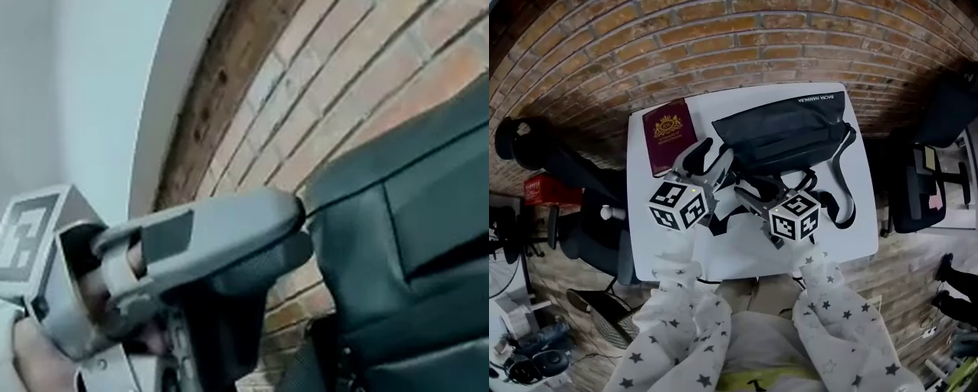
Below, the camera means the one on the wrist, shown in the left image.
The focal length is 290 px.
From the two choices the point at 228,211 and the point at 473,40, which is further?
the point at 473,40

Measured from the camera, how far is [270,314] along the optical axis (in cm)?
72.1

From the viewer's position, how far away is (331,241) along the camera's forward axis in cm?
14.6

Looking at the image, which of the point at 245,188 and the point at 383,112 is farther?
the point at 245,188

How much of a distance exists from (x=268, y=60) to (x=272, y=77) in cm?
3.3

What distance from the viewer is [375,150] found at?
0.475 ft

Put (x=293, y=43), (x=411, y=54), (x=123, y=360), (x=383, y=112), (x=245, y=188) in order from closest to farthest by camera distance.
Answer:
(x=123, y=360)
(x=411, y=54)
(x=383, y=112)
(x=293, y=43)
(x=245, y=188)

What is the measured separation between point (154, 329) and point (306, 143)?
41.6 centimetres

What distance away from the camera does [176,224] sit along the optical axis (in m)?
0.143

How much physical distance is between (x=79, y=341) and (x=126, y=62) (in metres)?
0.730

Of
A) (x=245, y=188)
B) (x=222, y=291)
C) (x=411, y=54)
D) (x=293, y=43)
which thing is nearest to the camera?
(x=222, y=291)

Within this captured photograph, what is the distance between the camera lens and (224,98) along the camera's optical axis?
678 millimetres

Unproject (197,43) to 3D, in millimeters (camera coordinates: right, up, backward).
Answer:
(-105, 318, -621)

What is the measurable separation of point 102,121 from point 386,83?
35.46 inches

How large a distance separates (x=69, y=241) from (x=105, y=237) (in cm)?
1.9

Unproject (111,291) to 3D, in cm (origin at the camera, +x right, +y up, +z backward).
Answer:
(-7.1, -4.5, -14.6)

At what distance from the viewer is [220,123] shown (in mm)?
710

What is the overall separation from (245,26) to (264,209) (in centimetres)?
55.2

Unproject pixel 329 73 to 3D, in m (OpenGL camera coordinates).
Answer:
(0.121, 0.194, -0.442)

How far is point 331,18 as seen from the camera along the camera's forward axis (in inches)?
16.55

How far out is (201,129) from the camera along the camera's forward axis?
0.783 metres

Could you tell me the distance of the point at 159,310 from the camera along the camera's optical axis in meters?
0.161

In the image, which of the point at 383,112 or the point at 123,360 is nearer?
the point at 123,360
